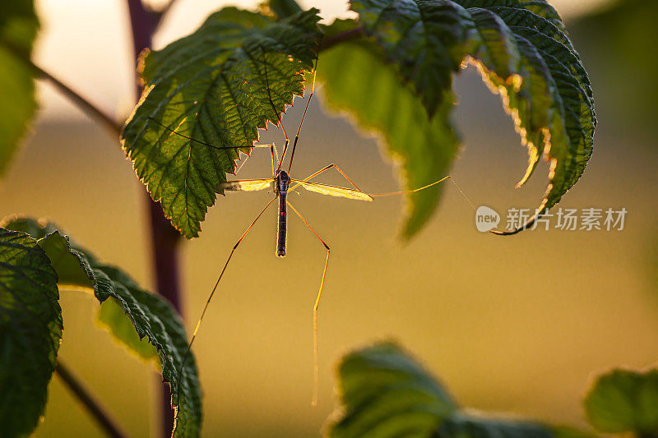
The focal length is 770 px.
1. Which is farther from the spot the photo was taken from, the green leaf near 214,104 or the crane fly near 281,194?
Of the green leaf near 214,104 and the crane fly near 281,194, the more distant from the viewpoint is the crane fly.
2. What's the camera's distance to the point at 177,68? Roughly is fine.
Along the camera's viewing axis, the point at 177,68 is 15 cm out.
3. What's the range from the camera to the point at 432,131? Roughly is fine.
The estimated depth of the point at 432,131 from the camera is 20 cm.
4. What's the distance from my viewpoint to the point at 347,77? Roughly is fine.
The depth at the point at 347,77 is 20 cm.
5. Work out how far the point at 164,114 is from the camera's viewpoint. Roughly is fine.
In camera coordinates, the point at 164,114 has a depth of 14 cm.
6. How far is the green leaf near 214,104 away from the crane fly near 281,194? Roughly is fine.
Measured in 3D, the distance from the green leaf near 214,104 to the crane fly near 281,194 is 6 cm.
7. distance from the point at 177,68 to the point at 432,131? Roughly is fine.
The straight-line distance between the point at 177,68 and the point at 432,131 is 7 cm.
